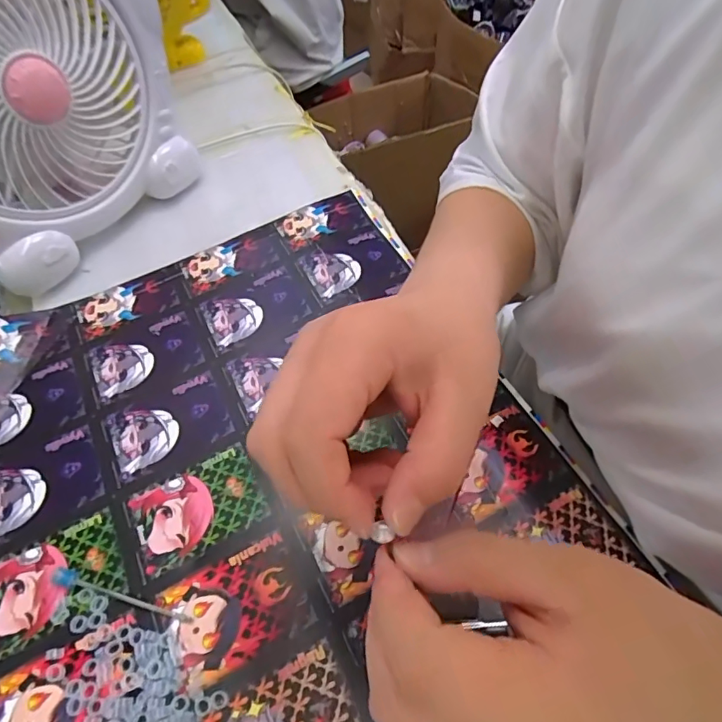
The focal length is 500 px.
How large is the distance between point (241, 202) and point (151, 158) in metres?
0.087

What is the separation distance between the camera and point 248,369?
0.374 meters

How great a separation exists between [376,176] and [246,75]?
199mm

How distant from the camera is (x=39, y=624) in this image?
0.286m

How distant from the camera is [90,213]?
1.381 ft

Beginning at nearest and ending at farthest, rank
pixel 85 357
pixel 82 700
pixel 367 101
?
1. pixel 82 700
2. pixel 85 357
3. pixel 367 101

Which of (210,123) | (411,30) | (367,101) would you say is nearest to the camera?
(210,123)

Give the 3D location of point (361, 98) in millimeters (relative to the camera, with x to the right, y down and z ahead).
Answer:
(-1, -595, 1109)

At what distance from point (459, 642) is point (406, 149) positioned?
62.2cm

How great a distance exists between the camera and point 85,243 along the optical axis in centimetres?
43.2

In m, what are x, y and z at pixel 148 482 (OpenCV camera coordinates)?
(-0.141, 0.080, 0.329)

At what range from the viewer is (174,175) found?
455mm

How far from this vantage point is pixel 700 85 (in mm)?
191

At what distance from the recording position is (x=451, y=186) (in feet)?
1.188

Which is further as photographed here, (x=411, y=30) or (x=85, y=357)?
(x=411, y=30)

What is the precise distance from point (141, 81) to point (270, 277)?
19.8 cm

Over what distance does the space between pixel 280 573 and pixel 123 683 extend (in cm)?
9.6

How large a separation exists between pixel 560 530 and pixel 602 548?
0.026m

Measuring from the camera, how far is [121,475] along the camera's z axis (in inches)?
13.06

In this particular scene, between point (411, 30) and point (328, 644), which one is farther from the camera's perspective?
point (411, 30)

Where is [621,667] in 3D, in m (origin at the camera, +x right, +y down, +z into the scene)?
(0.075, 0.088, 0.145)

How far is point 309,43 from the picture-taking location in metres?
0.946

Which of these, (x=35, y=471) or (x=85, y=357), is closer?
(x=35, y=471)
